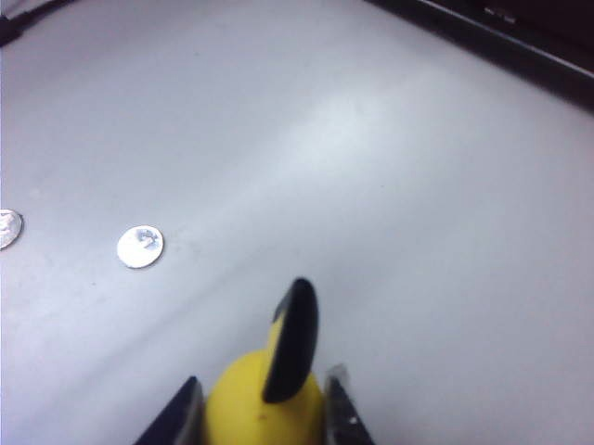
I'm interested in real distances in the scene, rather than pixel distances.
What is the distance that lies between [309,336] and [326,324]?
0.076 m

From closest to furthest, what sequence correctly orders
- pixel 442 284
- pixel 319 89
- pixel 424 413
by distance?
pixel 424 413, pixel 442 284, pixel 319 89

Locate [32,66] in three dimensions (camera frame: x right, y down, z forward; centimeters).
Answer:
(-14.5, -8.3, 22.7)

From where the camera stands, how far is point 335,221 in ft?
0.587

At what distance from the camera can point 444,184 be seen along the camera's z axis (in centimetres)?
18.5

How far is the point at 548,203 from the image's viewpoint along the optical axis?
18.0cm

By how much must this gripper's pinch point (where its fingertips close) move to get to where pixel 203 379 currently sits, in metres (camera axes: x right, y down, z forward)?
(-0.026, 0.019, 0.055)

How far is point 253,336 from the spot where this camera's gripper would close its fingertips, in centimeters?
6.3

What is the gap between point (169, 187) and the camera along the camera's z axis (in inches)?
7.44

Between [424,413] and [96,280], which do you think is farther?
[96,280]

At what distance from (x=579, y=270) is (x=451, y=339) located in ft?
0.197

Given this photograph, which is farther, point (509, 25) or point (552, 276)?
point (509, 25)

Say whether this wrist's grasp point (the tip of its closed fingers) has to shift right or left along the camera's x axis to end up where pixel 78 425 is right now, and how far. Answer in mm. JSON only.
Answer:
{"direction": "left", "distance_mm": 68}

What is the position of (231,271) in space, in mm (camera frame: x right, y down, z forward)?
(-28, 20, 170)

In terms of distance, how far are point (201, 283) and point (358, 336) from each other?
0.211ft

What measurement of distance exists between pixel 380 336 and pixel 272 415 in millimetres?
77

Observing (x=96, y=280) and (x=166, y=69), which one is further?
(x=166, y=69)

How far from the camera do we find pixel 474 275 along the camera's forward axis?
6.53 inches

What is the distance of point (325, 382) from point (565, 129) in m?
0.159

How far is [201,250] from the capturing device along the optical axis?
0.571 ft

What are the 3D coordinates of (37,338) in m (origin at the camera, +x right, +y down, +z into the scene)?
(-0.099, 0.044, 0.159)

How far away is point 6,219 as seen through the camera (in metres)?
0.183

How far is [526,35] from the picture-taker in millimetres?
197

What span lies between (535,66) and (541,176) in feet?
0.194

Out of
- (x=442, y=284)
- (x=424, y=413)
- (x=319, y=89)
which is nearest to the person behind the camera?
(x=424, y=413)

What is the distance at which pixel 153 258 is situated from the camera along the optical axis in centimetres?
17.3

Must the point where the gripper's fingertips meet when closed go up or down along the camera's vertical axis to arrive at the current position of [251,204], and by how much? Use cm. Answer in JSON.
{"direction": "up", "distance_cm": 4.4}
